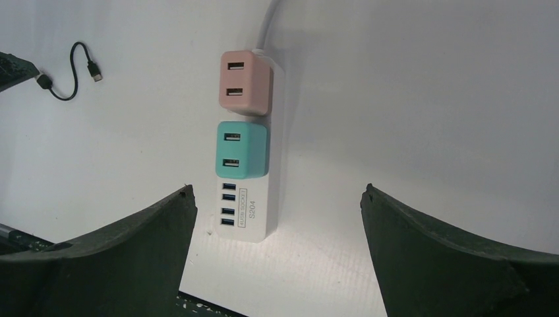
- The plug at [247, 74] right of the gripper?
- No.
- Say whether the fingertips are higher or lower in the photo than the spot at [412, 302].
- Higher.
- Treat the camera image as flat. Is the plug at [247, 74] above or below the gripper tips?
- Above.
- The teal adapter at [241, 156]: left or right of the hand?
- Left.
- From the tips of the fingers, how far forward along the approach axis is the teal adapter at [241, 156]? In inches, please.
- 1.7 in.
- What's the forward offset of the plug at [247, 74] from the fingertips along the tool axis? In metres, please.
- 0.085 m.
